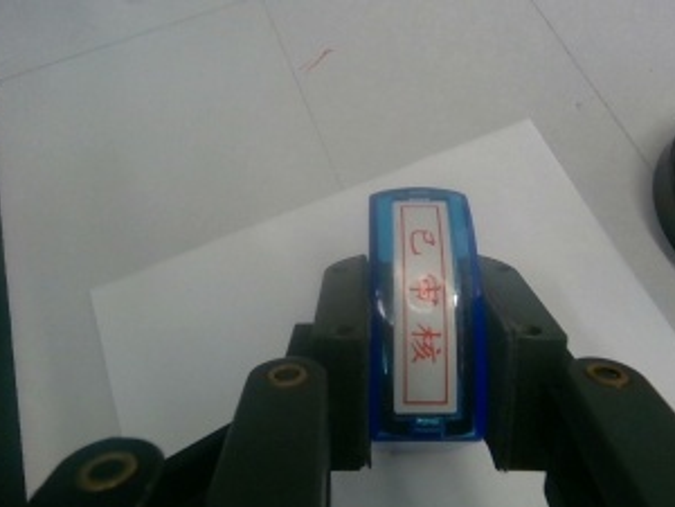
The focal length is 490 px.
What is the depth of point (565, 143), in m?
0.157
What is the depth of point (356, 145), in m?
0.161
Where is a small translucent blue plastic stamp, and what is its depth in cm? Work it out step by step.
Position in the image: (428, 336)
Endpoints: (374, 314), (482, 314)
Size in pixels = 482 − 374 = 108 px
Real size ≈ 1.8 cm
Distance from the camera = focal length × real size ÷ size in pixels = 490 × 1.8 ÷ 108 = 8.2 cm
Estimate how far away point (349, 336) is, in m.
0.073
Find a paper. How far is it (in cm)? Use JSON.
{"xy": [199, 316], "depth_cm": 14.3}
